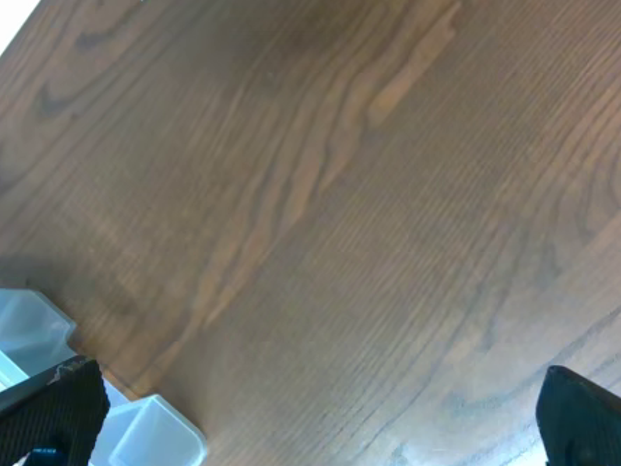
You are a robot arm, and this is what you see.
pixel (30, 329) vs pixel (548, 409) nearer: Pixel (548, 409).
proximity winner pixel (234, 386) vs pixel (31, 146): Pixel (234, 386).
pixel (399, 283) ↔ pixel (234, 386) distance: 16.7 cm.
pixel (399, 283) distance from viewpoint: 36.1 cm.
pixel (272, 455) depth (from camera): 37.9 cm.
